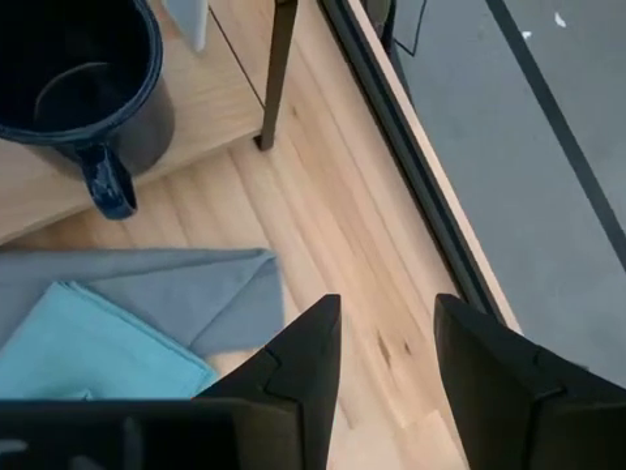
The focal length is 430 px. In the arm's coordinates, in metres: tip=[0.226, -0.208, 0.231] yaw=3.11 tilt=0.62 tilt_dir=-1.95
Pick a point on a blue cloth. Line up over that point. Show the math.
Blue cloth: pixel (84, 353)
Going straight down, the gripper lands at: (296, 325)
Error right in the picture ≈ -0.145 m
Error up in the picture ≈ -0.021 m
Picture right, in the arm's axes = (cos(yaw), sin(yaw)) = (cos(3.11), sin(3.11)) = (-1.000, 0.032)
Picture up, in the arm's axes = (-sin(yaw), cos(yaw)) = (-0.032, -1.000)
Move = error right · picture right + error up · picture up = -0.145 · (-1.000, 0.032) + (-0.021) · (-0.032, -1.000) = (0.146, 0.016) m
New position = tip + move = (0.226, -0.208) + (0.146, 0.016) = (0.372, -0.192) m
Length of the move = √(0.146² + 0.016²) = 0.147 m
Lined up to begin with (within 0.02 m)? 0.147 ≥ 0.02, so no
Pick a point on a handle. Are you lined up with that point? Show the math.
Handle: pixel (110, 183)
Going straight down, the gripper lands at: (296, 325)
Error right in the picture ≈ -0.111 m
Error up in the picture ≈ 0.071 m
Picture right, in the arm's axes = (cos(yaw), sin(yaw)) = (cos(3.11), sin(3.11)) = (-1.000, 0.032)
Picture up, in the arm's axes = (-sin(yaw), cos(yaw)) = (-0.032, -1.000)
Move = error right · picture right + error up · picture up = -0.111 · (-1.000, 0.032) + 0.071 · (-0.032, -1.000) = (0.109, -0.075) m
New position = tip + move = (0.226, -0.208) + (0.109, -0.075) = (0.335, -0.283) m
Length of the move = √(0.109² + (-0.075)²) = 0.132 m
Lined up (within 0.02 m)? 0.132 ≥ 0.02, so no
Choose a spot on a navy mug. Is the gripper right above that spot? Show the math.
Navy mug: pixel (51, 63)
Going straight down, the gripper lands at: (296, 325)
Error right in the picture ≈ -0.169 m
Error up in the picture ≈ 0.161 m
Picture right, in the arm's axes = (cos(yaw), sin(yaw)) = (cos(3.11), sin(3.11)) = (-1.000, 0.032)
Picture up, in the arm's axes = (-sin(yaw), cos(yaw)) = (-0.032, -1.000)
Move = error right · picture right + error up · picture up = -0.169 · (-1.000, 0.032) + 0.161 · (-0.032, -1.000) = (0.164, -0.166) m
New position = tip + move = (0.226, -0.208) + (0.164, -0.166) = (0.390, -0.374) m
Length of the move = √(0.164² + (-0.166)²) = 0.233 m
Lined up (within 0.02 m)? 0.233 ≥ 0.02, so no
